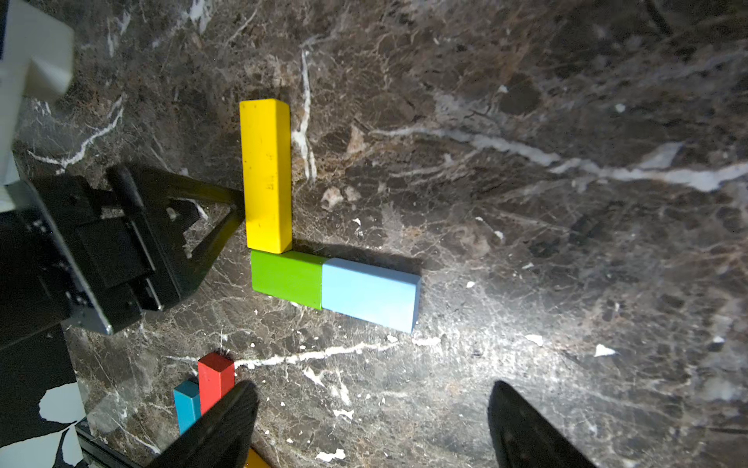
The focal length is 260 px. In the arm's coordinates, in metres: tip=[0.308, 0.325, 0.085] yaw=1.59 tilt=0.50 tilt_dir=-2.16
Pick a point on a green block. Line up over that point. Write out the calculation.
Green block: at (286, 275)
Where the gripper would land: (413, 319)
Error right in the image ≈ -0.087 m
Error up in the image ≈ 0.013 m
Image right, in the arm's axes = (cos(yaw), sin(yaw)) = (cos(1.59), sin(1.59)) = (-0.019, 1.000)
Image up, in the arm's axes = (-sin(yaw), cos(yaw)) = (-1.000, -0.019)
Move = error right * image right + error up * image up = -0.087 * (-0.019, 1.000) + 0.013 * (-1.000, -0.019) = (-0.011, -0.087) m
Target = tip + move = (0.308, 0.325) + (-0.011, -0.087) = (0.297, 0.238) m
Distance to move = sqrt((-0.011)^2 + (-0.087)^2) = 0.088 m
Lined up before moving (within 0.02 m)? 0.088 >= 0.02, so no
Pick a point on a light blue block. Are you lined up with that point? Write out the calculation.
Light blue block: at (370, 293)
Where the gripper would land: (413, 319)
Error right in the image ≈ -0.027 m
Error up in the image ≈ 0.011 m
Image right, in the arm's axes = (cos(yaw), sin(yaw)) = (cos(1.59), sin(1.59)) = (-0.019, 1.000)
Image up, in the arm's axes = (-sin(yaw), cos(yaw)) = (-1.000, -0.019)
Move = error right * image right + error up * image up = -0.027 * (-0.019, 1.000) + 0.011 * (-1.000, -0.019) = (-0.010, -0.027) m
Target = tip + move = (0.308, 0.325) + (-0.010, -0.027) = (0.298, 0.298) m
Distance to move = sqrt((-0.010)^2 + (-0.027)^2) = 0.029 m
Lined up (within 0.02 m)? 0.029 >= 0.02, so no
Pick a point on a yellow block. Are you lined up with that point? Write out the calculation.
Yellow block: at (266, 114)
Where the gripper would land: (413, 319)
Error right in the image ≈ -0.096 m
Error up in the image ≈ 0.108 m
Image right, in the arm's axes = (cos(yaw), sin(yaw)) = (cos(1.59), sin(1.59)) = (-0.019, 1.000)
Image up, in the arm's axes = (-sin(yaw), cos(yaw)) = (-1.000, -0.019)
Move = error right * image right + error up * image up = -0.096 * (-0.019, 1.000) + 0.108 * (-1.000, -0.019) = (-0.106, -0.098) m
Target = tip + move = (0.308, 0.325) + (-0.106, -0.098) = (0.202, 0.227) m
Distance to move = sqrt((-0.106)^2 + (-0.098)^2) = 0.144 m
Lined up (within 0.02 m)? 0.144 >= 0.02, so no
